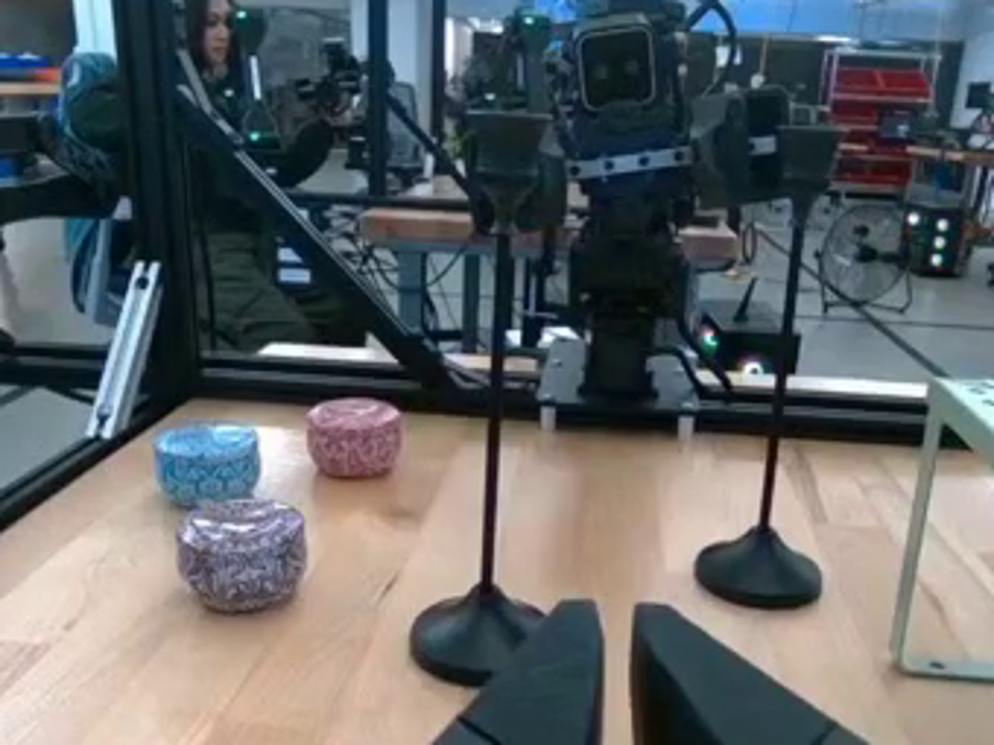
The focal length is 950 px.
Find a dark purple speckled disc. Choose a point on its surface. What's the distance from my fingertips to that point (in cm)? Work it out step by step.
Where the fingertips would meet: at (626, 642), depth ≈ 10.9 cm
Dark purple speckled disc: at (241, 533), depth ≈ 45.5 cm
Forward = object depth - fingertip depth = 45.5 - 10.9 = 34.6 cm
Right of the fingertips ≈ -15.1 cm
Down from the fingertips ≈ 0.6 cm
Distance = √(forward² + right² + down²) = √(34.6² + (-15.1)² + 0.6²) = 37.8 cm
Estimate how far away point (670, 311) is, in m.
0.720
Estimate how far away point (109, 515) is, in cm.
56.1
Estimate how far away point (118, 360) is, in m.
0.706
